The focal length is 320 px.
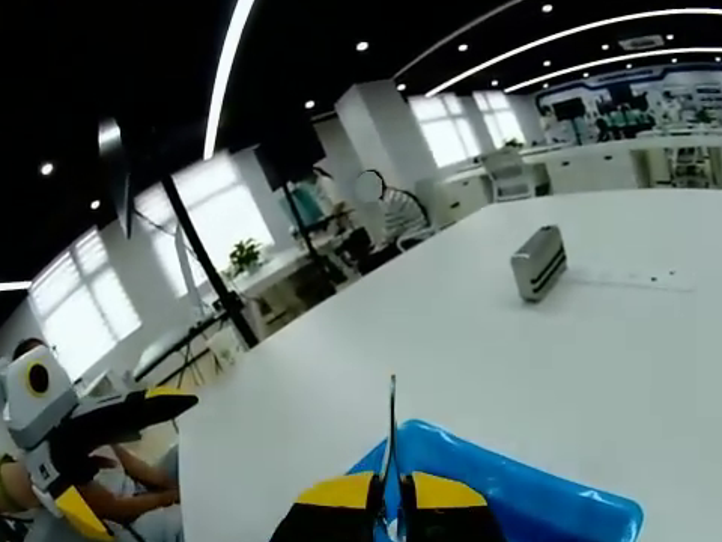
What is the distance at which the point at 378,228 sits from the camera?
417.6 centimetres

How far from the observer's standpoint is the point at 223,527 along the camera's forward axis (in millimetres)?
214

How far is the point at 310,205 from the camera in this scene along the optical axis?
189.9 centimetres

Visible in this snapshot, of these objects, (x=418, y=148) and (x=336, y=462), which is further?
(x=418, y=148)

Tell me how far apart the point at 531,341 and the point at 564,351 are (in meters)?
0.044

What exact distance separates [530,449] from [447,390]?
0.115 meters

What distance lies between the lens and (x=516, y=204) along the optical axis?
37.11 inches

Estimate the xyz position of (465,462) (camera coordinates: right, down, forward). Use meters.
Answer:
(0.062, 0.114, 0.159)

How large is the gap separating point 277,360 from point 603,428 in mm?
523

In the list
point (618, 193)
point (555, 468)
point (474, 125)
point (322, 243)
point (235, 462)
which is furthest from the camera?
point (474, 125)

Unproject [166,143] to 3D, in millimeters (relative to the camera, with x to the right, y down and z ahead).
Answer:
(-2382, -1638, 3156)

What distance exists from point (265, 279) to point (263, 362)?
1.502 meters

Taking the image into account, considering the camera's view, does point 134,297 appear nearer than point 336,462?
No

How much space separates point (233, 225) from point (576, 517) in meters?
4.383

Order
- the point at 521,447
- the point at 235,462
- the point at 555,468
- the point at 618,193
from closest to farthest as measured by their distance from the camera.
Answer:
the point at 555,468 < the point at 521,447 < the point at 235,462 < the point at 618,193

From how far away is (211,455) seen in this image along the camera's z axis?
345 mm

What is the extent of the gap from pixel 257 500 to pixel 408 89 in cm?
558.8

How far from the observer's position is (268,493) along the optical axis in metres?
0.245

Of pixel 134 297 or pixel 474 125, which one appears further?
pixel 474 125

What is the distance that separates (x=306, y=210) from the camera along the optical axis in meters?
1.915

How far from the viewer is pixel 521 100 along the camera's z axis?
5.614 metres

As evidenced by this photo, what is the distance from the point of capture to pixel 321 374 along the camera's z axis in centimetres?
43.8

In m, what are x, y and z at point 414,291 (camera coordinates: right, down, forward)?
(0.099, 0.037, 0.588)
